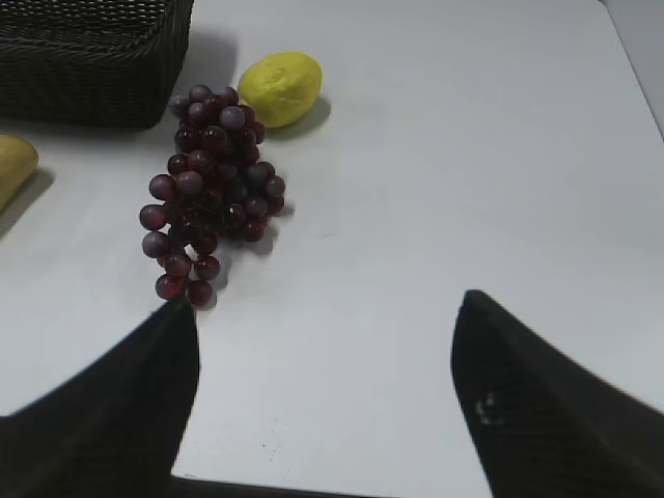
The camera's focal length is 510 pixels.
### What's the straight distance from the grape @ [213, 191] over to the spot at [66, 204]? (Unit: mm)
About 152 mm.

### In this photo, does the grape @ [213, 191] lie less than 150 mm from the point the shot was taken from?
No.

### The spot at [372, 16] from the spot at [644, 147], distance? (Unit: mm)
About 322 mm.

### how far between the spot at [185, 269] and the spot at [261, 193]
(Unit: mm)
About 88 mm.

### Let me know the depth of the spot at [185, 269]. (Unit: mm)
About 341 mm.

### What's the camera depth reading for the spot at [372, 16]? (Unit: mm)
About 597 mm.

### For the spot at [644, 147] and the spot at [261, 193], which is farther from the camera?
The spot at [644, 147].

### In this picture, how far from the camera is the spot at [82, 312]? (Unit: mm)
About 365 mm.

